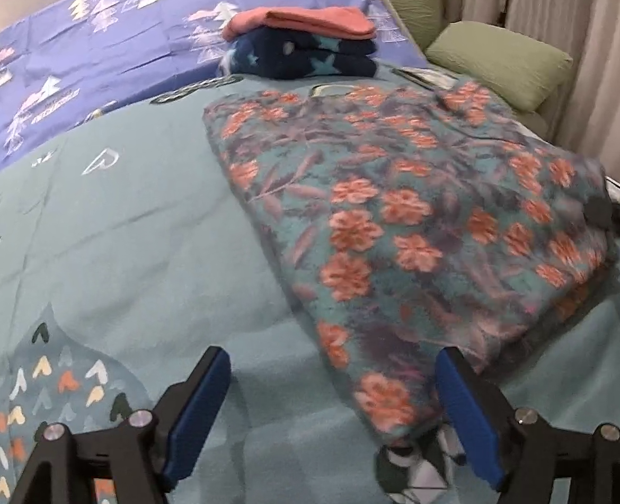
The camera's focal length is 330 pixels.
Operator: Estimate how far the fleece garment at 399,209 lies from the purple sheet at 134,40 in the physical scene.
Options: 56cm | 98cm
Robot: 98cm
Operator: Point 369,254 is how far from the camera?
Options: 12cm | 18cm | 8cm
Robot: 12cm
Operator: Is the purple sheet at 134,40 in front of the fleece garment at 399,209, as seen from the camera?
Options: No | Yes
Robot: No
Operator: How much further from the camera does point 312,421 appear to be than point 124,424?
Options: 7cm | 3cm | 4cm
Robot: 4cm
